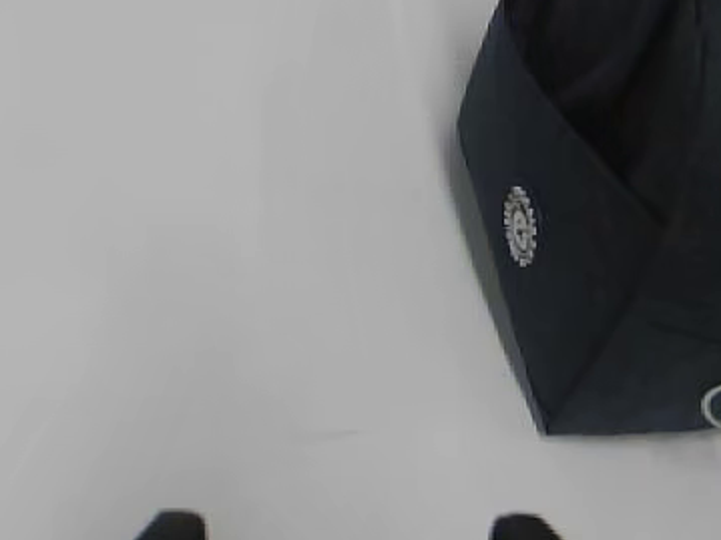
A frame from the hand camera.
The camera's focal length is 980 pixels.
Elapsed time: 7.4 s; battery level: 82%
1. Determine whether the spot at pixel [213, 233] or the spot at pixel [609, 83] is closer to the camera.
The spot at pixel [609, 83].
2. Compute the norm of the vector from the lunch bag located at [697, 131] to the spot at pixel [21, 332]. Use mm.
308 millimetres.
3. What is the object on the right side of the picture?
A dark fabric bag
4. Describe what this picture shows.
A dark navy or black fabric bag with a round pale logo sits on a plain light grey surface, with two dark gripper tips at the bottom edge.
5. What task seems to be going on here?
Possibly handling an open bag
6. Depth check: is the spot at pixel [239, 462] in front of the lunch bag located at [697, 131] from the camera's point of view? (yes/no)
No.
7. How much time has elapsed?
The elapsed time is 7.4 seconds.
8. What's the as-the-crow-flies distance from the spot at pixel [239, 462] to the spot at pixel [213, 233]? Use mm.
137 millimetres.
